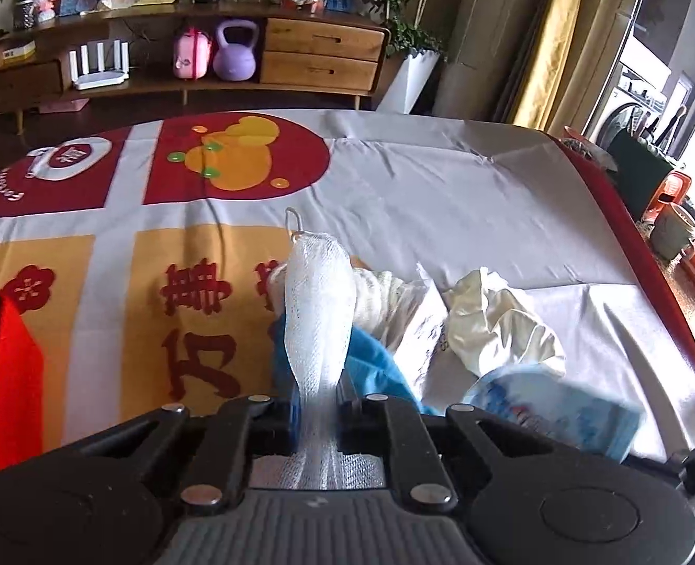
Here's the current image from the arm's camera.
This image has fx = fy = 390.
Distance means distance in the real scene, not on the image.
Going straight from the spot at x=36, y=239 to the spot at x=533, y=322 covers 43 cm.
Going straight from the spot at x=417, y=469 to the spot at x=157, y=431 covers 6 cm.
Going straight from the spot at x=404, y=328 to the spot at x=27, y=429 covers 24 cm.
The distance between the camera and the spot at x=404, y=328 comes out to 25 cm.
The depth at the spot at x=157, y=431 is 8 cm.
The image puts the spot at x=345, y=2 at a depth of 147 cm.
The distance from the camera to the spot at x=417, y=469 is 7 cm.
